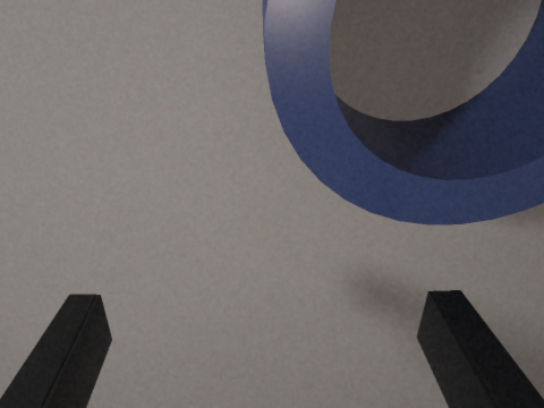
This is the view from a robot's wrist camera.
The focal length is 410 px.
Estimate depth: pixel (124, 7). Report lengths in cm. 13.4 cm
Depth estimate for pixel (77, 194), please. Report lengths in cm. 17.0 cm
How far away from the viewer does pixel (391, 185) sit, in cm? 11.8 cm
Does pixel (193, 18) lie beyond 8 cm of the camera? yep
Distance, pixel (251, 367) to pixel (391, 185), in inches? 6.2 in
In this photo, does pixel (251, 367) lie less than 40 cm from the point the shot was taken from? yep
